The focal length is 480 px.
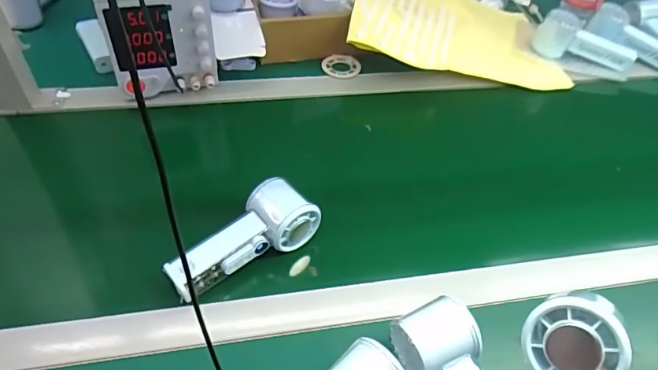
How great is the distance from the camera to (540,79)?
72.6cm

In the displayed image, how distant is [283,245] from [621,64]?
2.131 ft

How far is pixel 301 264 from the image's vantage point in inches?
20.53

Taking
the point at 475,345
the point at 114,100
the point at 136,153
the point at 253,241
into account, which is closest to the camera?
the point at 475,345

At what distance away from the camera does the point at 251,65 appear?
71.7 cm

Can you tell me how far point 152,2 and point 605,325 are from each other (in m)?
0.536

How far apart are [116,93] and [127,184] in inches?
6.48

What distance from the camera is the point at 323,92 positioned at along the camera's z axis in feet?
2.342

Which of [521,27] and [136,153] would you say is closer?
[136,153]

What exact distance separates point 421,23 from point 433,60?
10.1 centimetres

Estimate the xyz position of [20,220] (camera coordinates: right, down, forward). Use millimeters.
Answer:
(-600, 70, 927)

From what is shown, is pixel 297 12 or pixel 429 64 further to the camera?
pixel 297 12

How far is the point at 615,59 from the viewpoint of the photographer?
0.773 m

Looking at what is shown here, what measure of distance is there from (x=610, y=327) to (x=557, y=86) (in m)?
0.544

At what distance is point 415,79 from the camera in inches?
27.60

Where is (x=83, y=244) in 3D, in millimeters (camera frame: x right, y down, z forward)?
(-412, 99, 798)

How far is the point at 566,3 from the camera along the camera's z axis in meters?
0.877

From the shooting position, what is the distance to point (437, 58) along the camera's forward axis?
66.9 cm

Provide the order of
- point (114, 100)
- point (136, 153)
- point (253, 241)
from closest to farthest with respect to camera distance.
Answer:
point (253, 241), point (114, 100), point (136, 153)

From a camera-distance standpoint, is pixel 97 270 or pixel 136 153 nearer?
pixel 136 153

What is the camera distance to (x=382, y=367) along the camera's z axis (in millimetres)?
364

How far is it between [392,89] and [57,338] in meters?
0.526

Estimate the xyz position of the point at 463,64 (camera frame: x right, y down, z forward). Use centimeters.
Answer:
(19.1, -17.1, 67.9)
